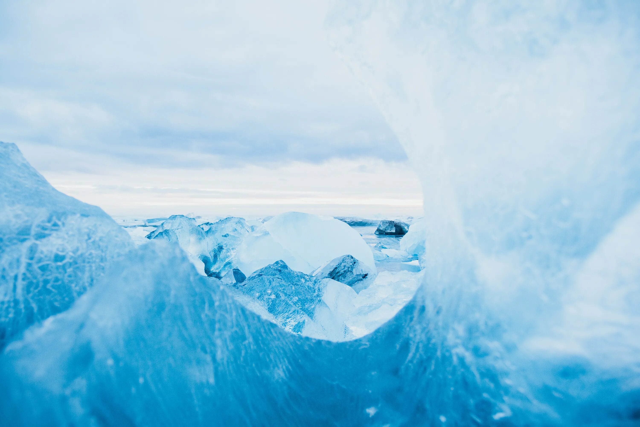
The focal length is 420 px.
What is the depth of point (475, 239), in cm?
112.9
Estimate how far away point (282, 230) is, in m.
3.301
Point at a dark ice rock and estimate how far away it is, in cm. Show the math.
Pixel: (345, 271)
Edges: (316, 270), (374, 272)
Size in pixels = √((374 − 316)² + (272 − 270)²) = 58 px
Real size ≈ 37.9 cm
Distance from the camera = focal length × real size / size in pixels = 420 × 37.9 / 58 = 274.4 cm
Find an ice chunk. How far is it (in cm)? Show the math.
Pixel: (301, 244)
Edges: (239, 246), (364, 241)
Size in pixels = √((364 − 239)² + (246 − 241)²) = 125 px
Real size ≈ 100.3 cm
Distance from the camera = focal length × real size / size in pixels = 420 × 100.3 / 125 = 337.0 cm
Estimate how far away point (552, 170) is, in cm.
105.3
